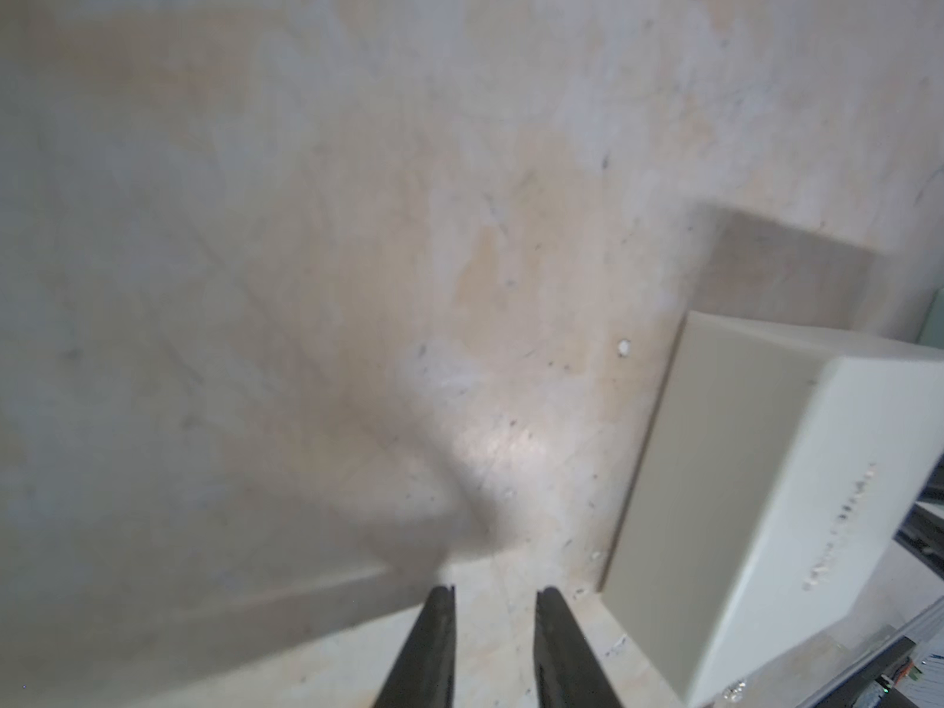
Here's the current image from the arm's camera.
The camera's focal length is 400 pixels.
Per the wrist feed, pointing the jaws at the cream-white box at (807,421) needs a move up.
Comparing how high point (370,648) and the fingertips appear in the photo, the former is lower.
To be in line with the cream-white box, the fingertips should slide 62 mm to the right.
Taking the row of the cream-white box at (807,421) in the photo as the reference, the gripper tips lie below it.
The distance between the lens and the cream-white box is 77 mm.
